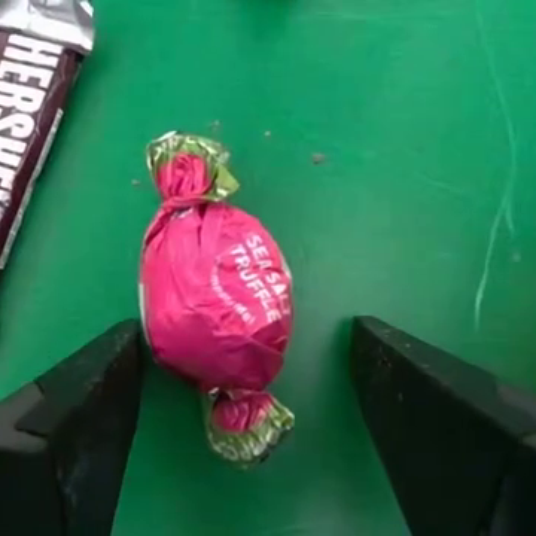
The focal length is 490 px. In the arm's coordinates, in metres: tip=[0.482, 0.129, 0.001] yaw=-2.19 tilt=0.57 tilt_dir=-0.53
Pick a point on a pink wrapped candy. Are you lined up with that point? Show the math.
Pink wrapped candy: pixel (215, 314)
Going straight down, the gripper lands at: (244, 349)
Error right in the picture ≈ -0.006 m
Error up in the picture ≈ 0.005 m
Picture right, in the arm's axes = (cos(yaw), sin(yaw)) = (cos(-2.19), sin(-2.19)) = (-0.580, -0.814)
Picture up, in the arm's axes = (-sin(yaw), cos(yaw)) = (0.814, -0.580)
Move = error right × picture right + error up × picture up = -0.006 × (-0.580, -0.814) + 0.005 × (0.814, -0.580) = (0.008, 0.002) m
Target = tip + move = (0.482, 0.129) + (0.008, 0.002) = (0.490, 0.131) m
Distance to move = √(0.008² + 0.002²) = 0.008 m
Lined up (within 0.02 m)? 0.008 < 0.02, so yes
